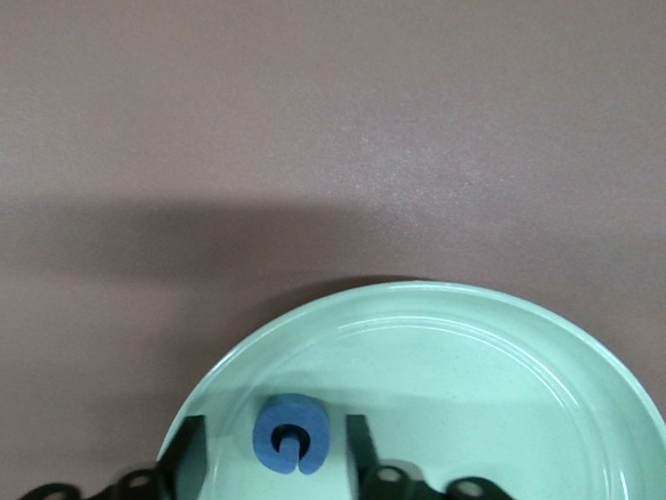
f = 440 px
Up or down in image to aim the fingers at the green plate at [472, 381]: Up
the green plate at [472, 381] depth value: 17.5 centimeters
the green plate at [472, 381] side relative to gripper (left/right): Right
